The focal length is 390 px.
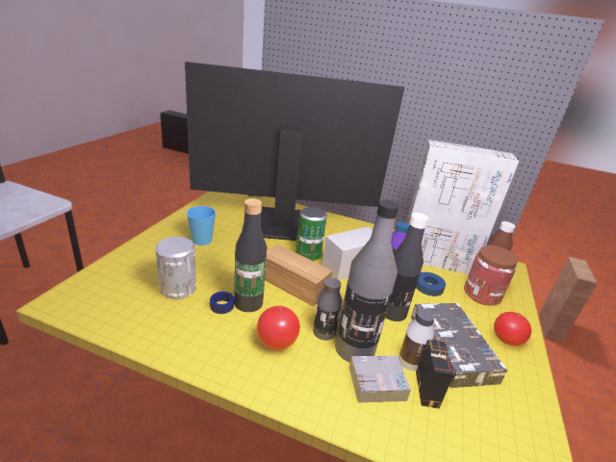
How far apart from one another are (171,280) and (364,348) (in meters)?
0.390

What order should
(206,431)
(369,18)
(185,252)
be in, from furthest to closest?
(206,431), (369,18), (185,252)

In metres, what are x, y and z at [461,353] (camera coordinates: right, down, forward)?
(0.274, 0.219, 0.697)

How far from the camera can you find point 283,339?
2.202ft

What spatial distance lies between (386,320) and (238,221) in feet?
1.664

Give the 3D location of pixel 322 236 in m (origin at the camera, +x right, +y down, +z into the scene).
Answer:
(0.036, 0.013, 0.944)

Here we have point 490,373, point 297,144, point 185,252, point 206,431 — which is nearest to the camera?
point 490,373

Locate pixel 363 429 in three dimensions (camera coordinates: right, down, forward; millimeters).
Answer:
(84, 300, 590)

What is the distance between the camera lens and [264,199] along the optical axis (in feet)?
4.075

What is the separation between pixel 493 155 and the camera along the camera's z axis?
85.9cm

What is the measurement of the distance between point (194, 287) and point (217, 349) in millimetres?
169

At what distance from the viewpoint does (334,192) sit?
1063 millimetres

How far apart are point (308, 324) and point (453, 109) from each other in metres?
0.868

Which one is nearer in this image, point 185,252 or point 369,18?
point 185,252

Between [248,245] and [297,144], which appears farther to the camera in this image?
[297,144]

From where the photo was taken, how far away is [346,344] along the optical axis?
685 millimetres

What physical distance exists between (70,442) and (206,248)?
33.63 inches

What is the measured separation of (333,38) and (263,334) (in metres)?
1.011

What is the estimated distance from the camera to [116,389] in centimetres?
142.6

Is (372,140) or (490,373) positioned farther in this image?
(372,140)

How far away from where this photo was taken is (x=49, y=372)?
4.781 ft

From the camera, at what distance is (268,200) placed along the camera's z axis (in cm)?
123.9

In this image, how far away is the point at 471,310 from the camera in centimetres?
86.9
